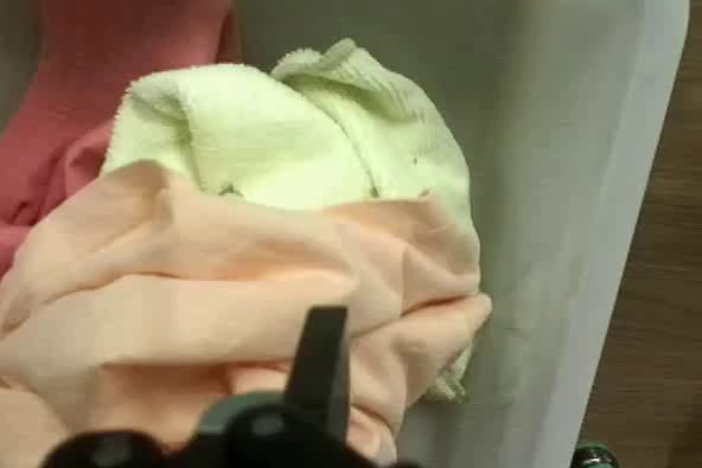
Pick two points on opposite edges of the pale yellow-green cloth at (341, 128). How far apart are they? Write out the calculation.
Real size: about 12.0 cm
Edge pixels: (126, 92), (459, 148)
Apparent size = sqrt((459 - 126)^2 + (148 - 92)^2) = 338 px
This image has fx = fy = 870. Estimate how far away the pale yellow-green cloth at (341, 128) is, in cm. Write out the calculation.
Distance = focal length * real size / apparent size = 870 * 12.0 / 338 = 30.9 cm
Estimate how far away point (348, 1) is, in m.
0.348
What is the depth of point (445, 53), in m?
0.359
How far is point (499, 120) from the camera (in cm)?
37.0
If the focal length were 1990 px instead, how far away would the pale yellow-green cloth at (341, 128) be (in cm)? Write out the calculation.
Distance = focal length * real size / apparent size = 1990 * 12.0 / 338 = 70.7 cm
